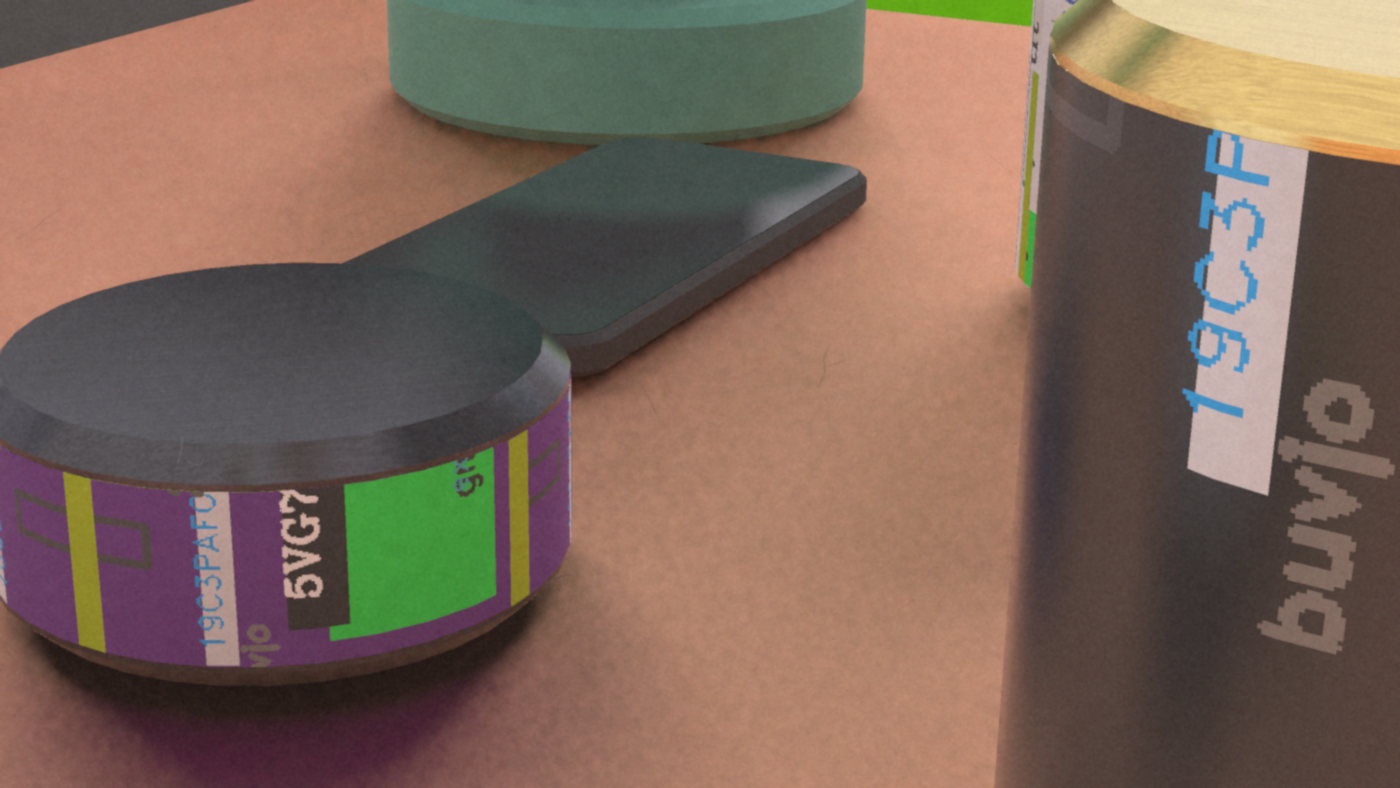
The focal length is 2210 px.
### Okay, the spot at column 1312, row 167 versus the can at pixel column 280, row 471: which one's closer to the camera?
the spot at column 1312, row 167

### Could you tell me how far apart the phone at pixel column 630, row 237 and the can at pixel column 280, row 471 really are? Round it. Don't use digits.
seven inches

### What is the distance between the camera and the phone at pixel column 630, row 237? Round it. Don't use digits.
eighteen inches

